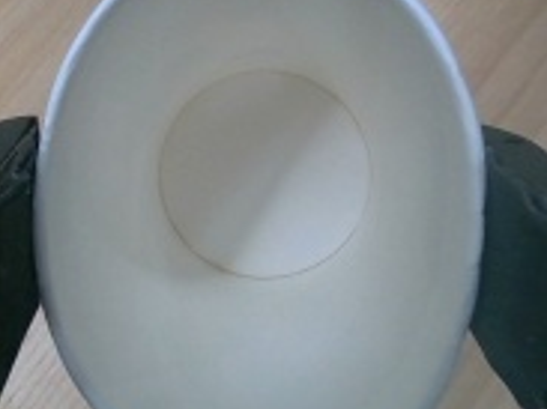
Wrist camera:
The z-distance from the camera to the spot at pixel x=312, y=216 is 140 millimeters.
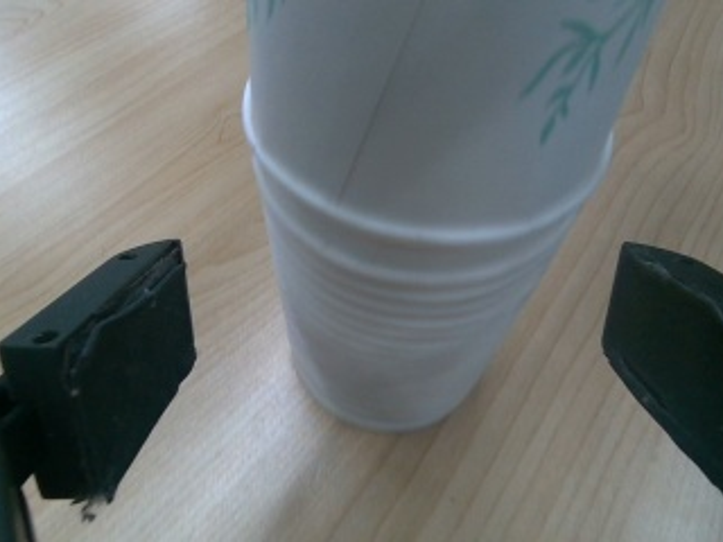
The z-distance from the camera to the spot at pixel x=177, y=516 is 154 millimeters.
